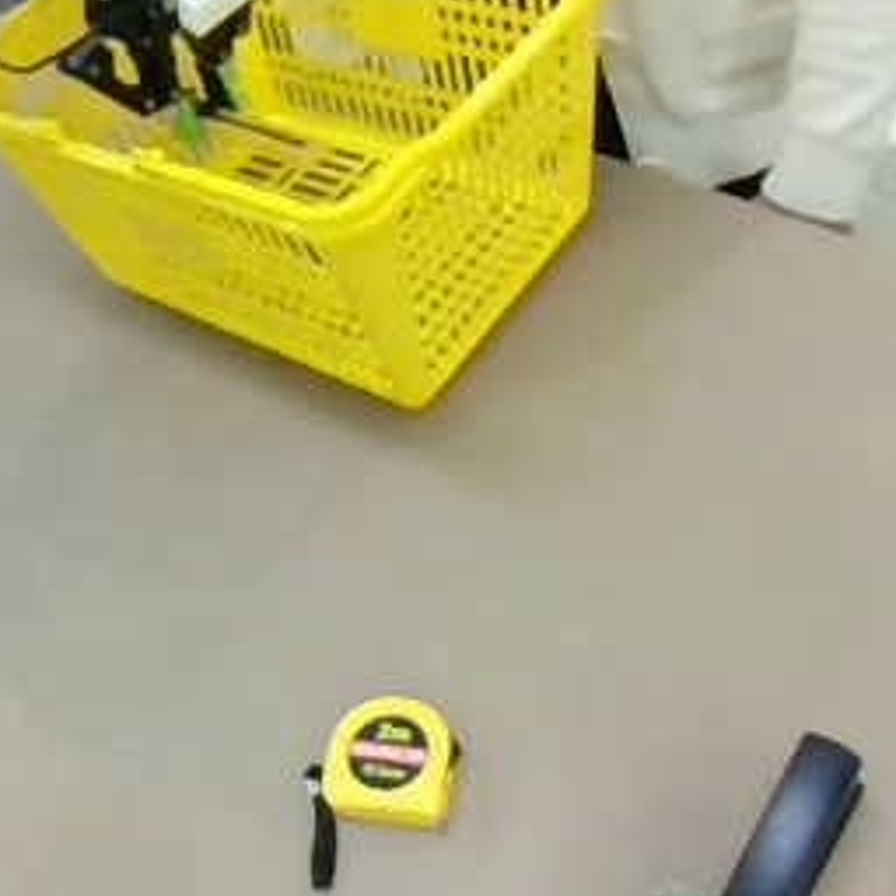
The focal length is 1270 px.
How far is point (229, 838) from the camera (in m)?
0.609
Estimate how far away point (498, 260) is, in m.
0.692
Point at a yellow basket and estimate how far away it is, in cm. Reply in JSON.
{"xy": [355, 225], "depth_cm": 55.0}
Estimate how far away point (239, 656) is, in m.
0.668
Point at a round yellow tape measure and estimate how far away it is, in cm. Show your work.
Position in the image: (393, 750)
Opposite edges: (317, 811), (452, 737)
Size in the image = √((452 - 317)² + (811 - 737)²) = 154 px
Actual size ≈ 7.2 cm
Depth = focal length · actual size / size in the image = 1270 · 7.2 / 154 = 59.4 cm
